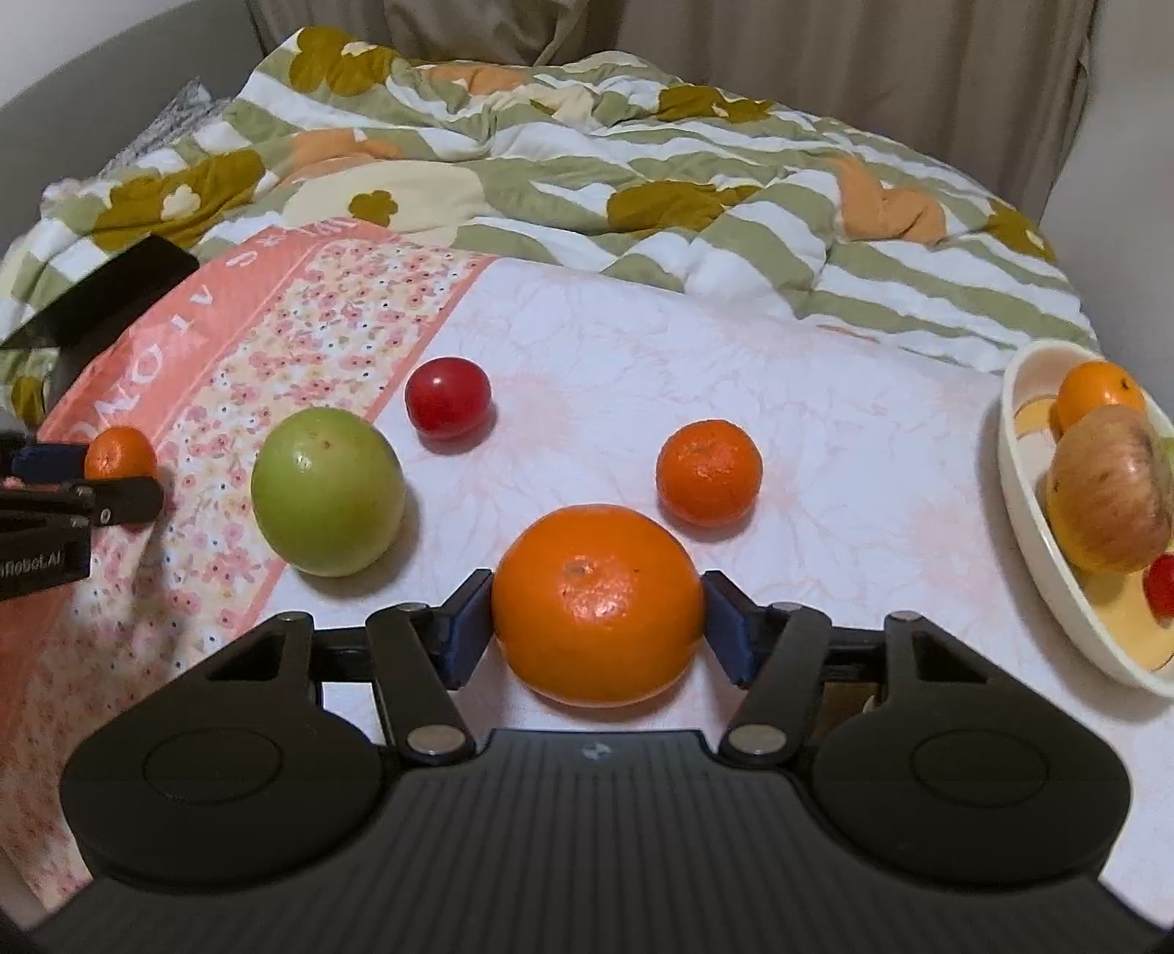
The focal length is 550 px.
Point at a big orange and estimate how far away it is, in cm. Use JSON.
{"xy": [599, 604], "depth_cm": 11.5}
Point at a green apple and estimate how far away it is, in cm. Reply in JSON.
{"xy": [327, 490], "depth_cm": 14.5}
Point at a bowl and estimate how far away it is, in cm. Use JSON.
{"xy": [1043, 544], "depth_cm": 14.9}
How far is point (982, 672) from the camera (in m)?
0.065
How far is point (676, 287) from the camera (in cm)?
49.5
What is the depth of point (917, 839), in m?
0.036
